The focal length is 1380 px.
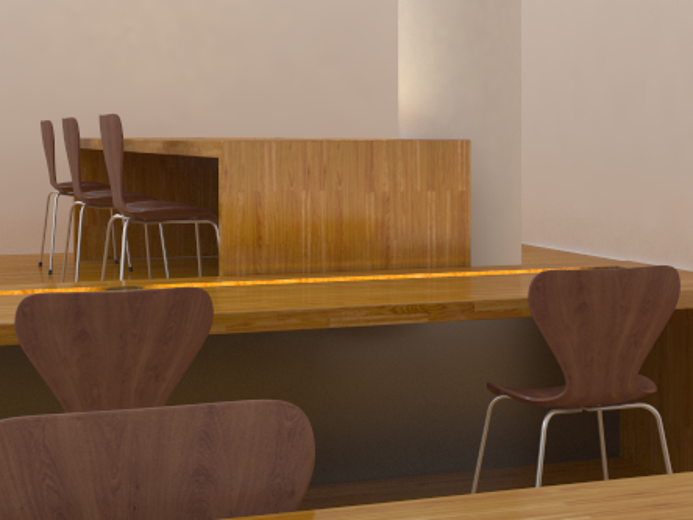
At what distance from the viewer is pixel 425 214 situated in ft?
13.4

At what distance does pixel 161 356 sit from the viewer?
110 inches

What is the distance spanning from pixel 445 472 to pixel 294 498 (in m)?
2.56

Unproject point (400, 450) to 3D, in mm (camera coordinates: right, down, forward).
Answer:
(158, 551, 4073)

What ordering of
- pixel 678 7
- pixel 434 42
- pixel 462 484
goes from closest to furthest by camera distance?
pixel 462 484 < pixel 434 42 < pixel 678 7

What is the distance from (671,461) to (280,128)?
4.12 m

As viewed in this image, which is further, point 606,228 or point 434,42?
point 606,228

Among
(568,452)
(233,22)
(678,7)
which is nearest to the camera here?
(568,452)

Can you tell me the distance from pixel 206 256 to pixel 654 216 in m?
2.26

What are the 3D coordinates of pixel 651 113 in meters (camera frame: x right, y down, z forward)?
(1.44, -0.69, 6.48)

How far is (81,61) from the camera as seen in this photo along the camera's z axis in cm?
733

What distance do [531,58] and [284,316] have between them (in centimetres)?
481

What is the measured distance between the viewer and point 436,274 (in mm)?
3943

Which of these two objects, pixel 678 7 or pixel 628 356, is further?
pixel 678 7

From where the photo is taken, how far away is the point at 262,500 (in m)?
1.61

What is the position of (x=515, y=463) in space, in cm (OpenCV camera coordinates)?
(51, 61, 420)

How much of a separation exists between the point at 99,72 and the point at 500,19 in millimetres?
3331

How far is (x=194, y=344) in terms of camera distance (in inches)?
111

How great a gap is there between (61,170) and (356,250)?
368 centimetres

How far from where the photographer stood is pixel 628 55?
262 inches

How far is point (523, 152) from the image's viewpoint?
780cm

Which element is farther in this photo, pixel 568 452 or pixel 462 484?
pixel 568 452

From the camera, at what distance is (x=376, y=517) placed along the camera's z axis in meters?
1.46
